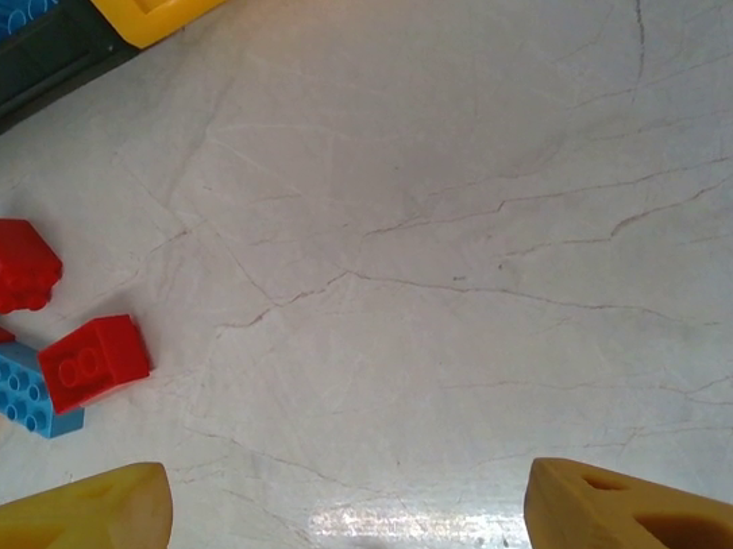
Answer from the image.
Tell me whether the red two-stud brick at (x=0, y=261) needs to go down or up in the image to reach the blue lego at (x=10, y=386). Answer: Down.
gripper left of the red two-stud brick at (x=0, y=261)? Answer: No.
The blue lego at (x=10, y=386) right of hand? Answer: No.
